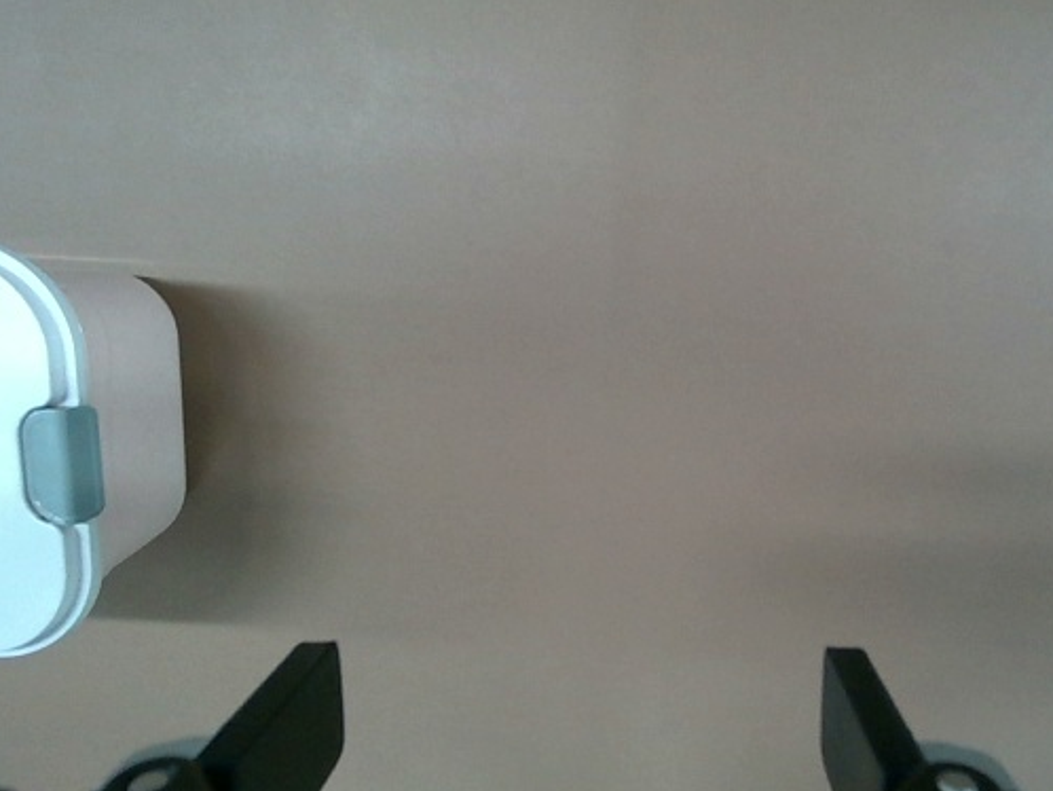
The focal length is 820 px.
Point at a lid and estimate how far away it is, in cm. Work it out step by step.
Location: (32, 440)
Edges: (33, 267), (33, 650)
Size in the image = 650 - 267 = 383 px
Physical size: about 21.3 cm
Depth = focal length * physical size / size in the image = 820 * 21.3 / 383 = 45.6 cm
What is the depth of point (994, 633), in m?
0.60
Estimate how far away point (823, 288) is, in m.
0.56
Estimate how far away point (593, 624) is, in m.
0.61
